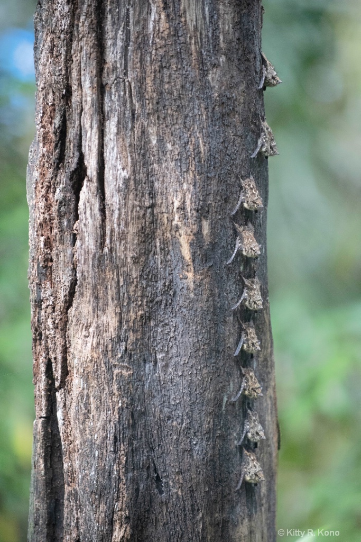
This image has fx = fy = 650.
> Is the point at column 231, row 292 less than 2000mm away from where the picture was taken?
yep
> Range to the proboscis bat at column 250, row 470, in millimetres?
892mm
> what is distance between the point at column 174, row 331 and the proboscis bat at column 250, row 470
Give it in millimetres.
219mm
